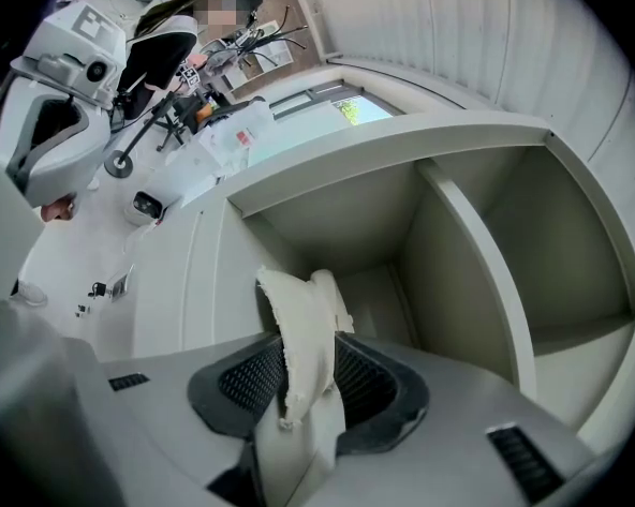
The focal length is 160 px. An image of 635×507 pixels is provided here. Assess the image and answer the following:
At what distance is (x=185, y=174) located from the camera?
3.130 feet

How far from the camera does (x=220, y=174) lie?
1.561 meters

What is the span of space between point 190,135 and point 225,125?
1.057m

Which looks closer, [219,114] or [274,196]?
[274,196]

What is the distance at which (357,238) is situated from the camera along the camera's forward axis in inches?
10.51

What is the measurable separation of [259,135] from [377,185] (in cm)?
116.8

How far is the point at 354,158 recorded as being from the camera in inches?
4.60

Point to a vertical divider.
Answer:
(470, 266)

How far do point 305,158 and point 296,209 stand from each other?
0.252 feet

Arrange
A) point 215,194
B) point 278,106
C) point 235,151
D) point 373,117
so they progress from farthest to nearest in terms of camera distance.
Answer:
point 278,106, point 373,117, point 235,151, point 215,194

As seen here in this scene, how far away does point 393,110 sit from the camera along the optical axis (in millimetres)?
1354

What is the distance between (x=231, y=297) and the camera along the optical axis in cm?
10.2

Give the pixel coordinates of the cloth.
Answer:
(307, 298)

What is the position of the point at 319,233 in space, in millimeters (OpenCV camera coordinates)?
(2, -30, 235)

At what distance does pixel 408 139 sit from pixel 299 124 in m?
2.208

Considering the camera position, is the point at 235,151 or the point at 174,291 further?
the point at 235,151

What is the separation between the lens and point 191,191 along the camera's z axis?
1.104 metres

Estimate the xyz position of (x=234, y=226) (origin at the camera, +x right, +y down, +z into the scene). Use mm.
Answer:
(-72, -23, 129)

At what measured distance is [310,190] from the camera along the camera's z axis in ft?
0.445
